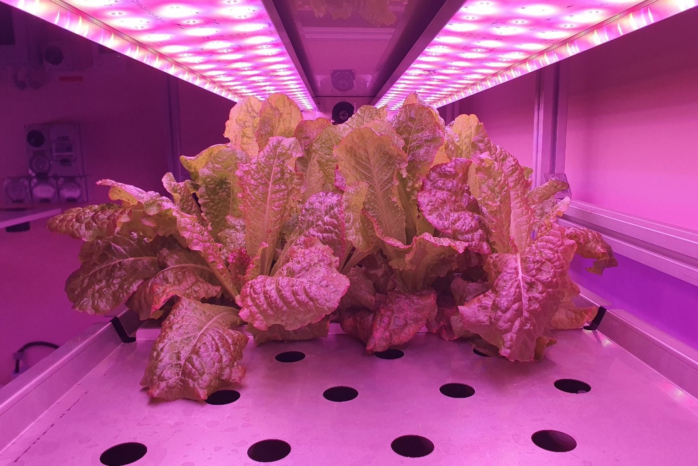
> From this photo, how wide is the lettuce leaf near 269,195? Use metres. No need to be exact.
approx. 0.06 m
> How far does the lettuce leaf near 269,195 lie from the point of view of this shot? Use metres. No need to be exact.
approx. 0.66 m
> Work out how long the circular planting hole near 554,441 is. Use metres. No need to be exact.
approx. 0.04 m
